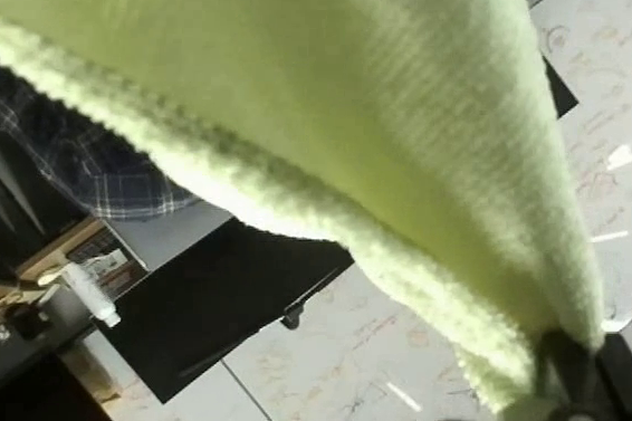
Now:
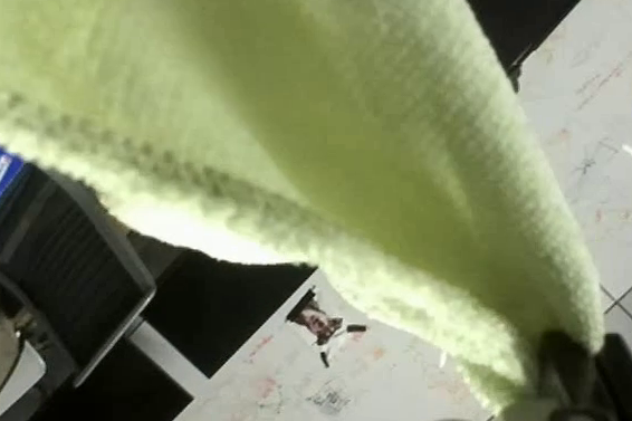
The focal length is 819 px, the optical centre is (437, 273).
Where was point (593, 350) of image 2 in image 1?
on the gripper
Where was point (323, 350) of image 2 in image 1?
out of view
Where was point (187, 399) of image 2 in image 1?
out of view
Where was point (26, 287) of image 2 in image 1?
out of view
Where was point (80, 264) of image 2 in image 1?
out of view
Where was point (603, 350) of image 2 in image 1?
on the gripper
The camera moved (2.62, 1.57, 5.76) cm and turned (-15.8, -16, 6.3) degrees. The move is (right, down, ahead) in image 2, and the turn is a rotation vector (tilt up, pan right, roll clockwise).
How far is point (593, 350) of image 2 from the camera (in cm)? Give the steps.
Match in image 1: it moves with the camera, so can't triangulate
Depth ~ 15.9 cm
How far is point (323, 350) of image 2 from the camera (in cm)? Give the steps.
Match in image 1: out of view, so can't triangulate
Depth ~ 282.3 cm
